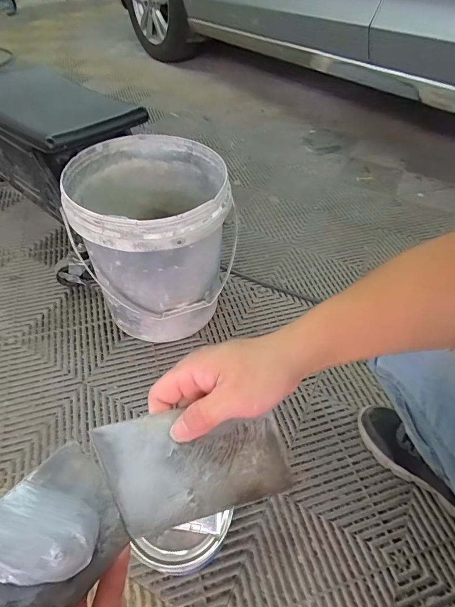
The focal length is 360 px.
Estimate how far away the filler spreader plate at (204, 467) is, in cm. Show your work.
Edges: (110, 486), (278, 431)
True size ≈ 12.5 cm
Size in pixels = √((278 − 110)² + (486 − 431)²) = 177 px
Distance = focal length × true size ÷ size in pixels = 360 × 12.5 ÷ 177 = 25.4 cm
